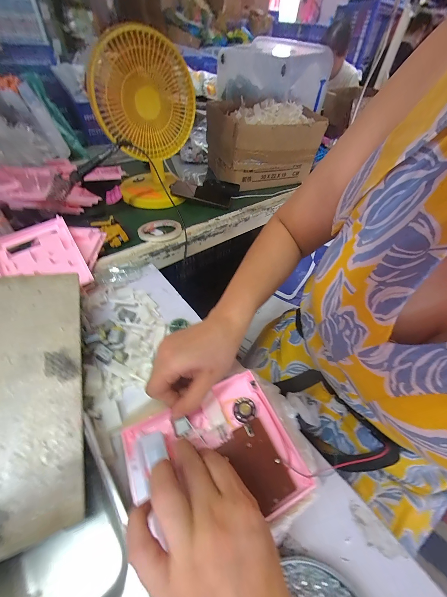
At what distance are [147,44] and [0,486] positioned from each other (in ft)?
2.34

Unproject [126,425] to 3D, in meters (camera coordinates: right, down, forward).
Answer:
(-0.107, 0.139, 0.256)

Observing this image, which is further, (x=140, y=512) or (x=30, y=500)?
(x=30, y=500)

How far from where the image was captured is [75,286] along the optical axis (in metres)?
0.34

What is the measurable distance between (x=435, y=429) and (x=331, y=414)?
163mm

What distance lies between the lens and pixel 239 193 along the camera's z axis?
74.4cm

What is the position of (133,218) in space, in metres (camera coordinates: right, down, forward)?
(-0.258, -0.229, 0.669)

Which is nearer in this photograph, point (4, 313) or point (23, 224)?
point (4, 313)

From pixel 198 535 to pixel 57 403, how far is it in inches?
7.82

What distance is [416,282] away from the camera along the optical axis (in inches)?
6.71

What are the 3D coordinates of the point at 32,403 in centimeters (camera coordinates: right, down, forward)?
(-20.3, 11.1, 24.7)

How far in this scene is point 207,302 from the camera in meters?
1.06

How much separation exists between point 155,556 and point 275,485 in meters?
0.13

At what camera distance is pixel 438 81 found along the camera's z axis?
16.7 cm

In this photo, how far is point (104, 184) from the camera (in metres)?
0.69

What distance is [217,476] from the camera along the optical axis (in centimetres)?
18.1

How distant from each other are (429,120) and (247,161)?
0.57 metres

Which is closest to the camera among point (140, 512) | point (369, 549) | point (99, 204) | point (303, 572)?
point (140, 512)

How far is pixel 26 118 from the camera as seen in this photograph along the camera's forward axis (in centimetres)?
142.0

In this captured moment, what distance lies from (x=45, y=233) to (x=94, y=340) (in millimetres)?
250

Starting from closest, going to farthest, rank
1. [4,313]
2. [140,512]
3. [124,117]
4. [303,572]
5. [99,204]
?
[140,512] → [303,572] → [4,313] → [124,117] → [99,204]

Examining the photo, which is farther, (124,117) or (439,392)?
(124,117)

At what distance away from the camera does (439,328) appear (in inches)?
7.64
